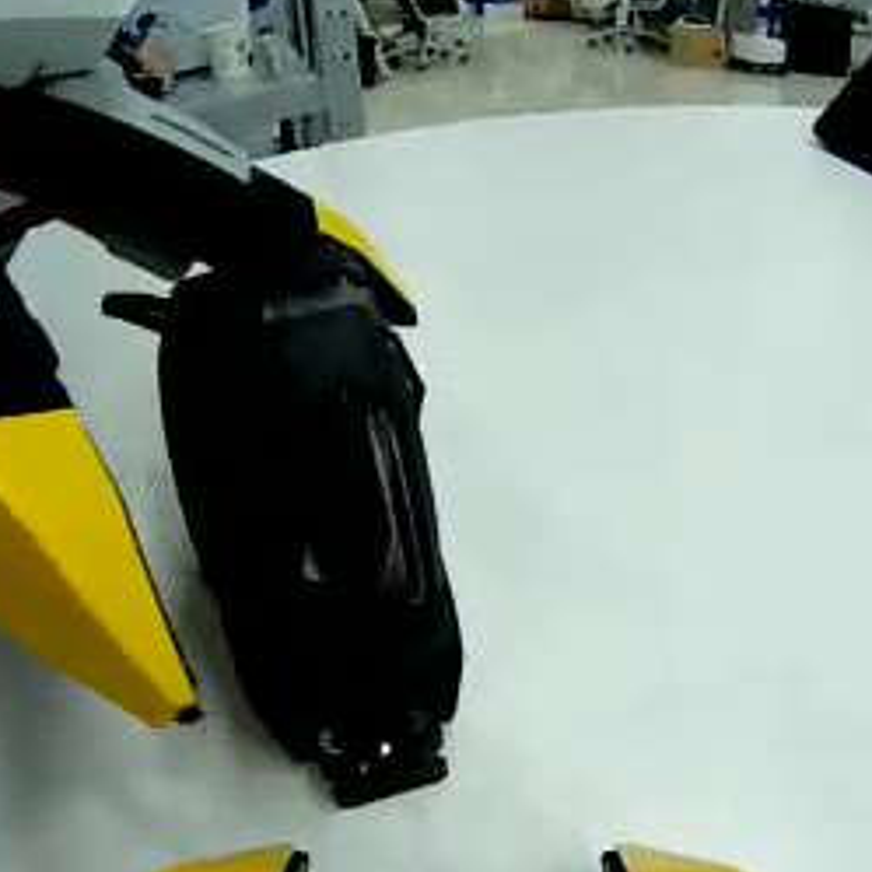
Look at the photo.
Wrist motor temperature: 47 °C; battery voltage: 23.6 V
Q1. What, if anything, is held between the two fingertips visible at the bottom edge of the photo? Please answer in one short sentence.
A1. Nothing is held between those two fingertips.

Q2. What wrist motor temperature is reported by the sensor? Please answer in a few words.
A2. 47 °C

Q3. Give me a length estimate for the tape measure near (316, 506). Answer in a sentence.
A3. The span of the tape measure near (316, 506) along its longest direction is 11 cm.

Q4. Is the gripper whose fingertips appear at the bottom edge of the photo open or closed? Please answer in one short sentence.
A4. The gripper is open.

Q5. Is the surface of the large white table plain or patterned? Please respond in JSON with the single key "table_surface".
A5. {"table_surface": "plain"}

